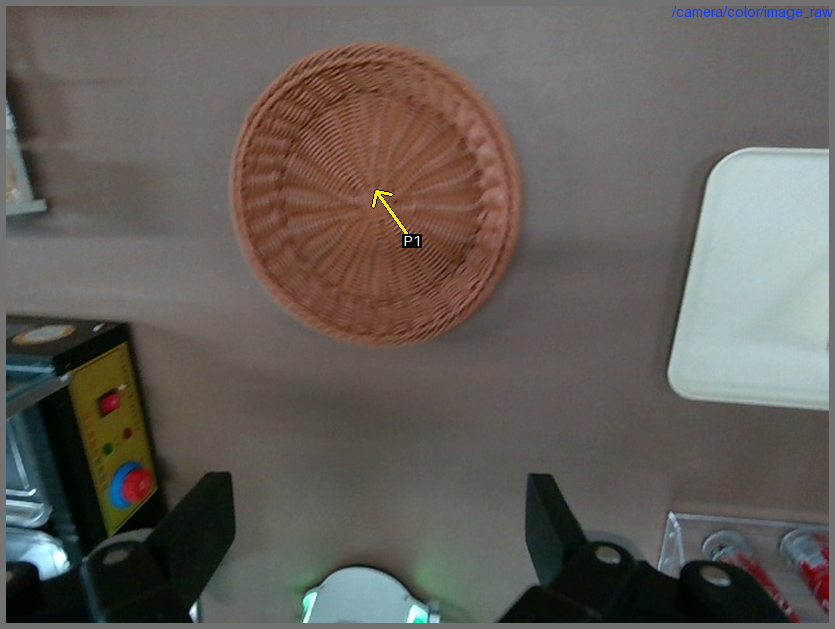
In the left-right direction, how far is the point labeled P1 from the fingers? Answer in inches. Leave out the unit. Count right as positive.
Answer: -1.3
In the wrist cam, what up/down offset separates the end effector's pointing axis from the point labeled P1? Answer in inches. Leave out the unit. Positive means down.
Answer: -5.0
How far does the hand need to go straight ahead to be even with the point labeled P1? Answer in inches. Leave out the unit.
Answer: 15.6
